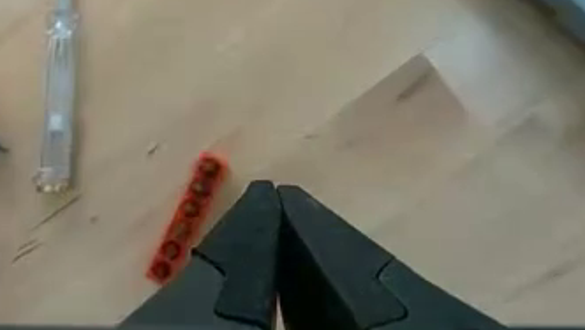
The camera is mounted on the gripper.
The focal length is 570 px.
1. Give me the depth of the point at x=351, y=315. A rough figure will do.
About 6 cm
2. Compute the norm of the vector from the point at x=150, y=9 to the point at x=351, y=18. A rough figure will do.
About 8 cm
3. What is the distance between the camera and the point at x=351, y=18? A rough figure will do.
About 22 cm
4. What depth does the camera see the point at x=397, y=7 at? A rough figure will do.
About 22 cm
5. Please determine how far apart the point at x=351, y=315 and the point at x=356, y=6 are. A rough figure will do.
About 18 cm
6. Let me check the distance from the point at x=74, y=120 to the point at x=397, y=7. A rough figure will do.
About 13 cm
